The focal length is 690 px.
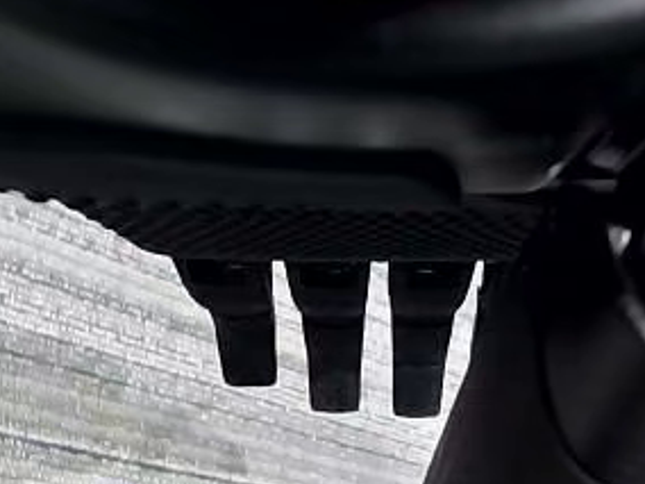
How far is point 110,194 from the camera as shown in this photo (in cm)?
6.8

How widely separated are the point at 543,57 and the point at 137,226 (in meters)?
0.050

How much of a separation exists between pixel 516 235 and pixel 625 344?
2.3cm

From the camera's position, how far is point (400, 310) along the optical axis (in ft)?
0.477

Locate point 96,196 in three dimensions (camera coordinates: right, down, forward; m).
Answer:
(-0.021, -0.004, 0.069)

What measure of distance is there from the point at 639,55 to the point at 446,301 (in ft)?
0.294

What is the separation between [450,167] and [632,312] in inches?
0.77

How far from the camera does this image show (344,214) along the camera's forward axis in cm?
7.3

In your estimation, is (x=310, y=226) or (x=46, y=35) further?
(x=310, y=226)

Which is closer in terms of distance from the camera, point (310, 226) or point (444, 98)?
point (444, 98)

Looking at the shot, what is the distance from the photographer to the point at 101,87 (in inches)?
2.19

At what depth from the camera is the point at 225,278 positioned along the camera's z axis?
15.0 cm

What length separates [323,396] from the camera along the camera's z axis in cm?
19.5

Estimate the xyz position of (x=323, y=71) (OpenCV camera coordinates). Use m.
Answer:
(0.000, -0.012, 0.053)

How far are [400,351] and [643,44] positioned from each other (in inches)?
4.87

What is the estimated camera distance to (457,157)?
0.195 ft

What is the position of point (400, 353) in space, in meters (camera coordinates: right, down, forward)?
(0.019, 0.027, 0.167)

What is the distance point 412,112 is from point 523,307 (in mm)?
20

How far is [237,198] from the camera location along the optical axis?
0.068m

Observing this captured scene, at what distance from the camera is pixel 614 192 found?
0.060 m
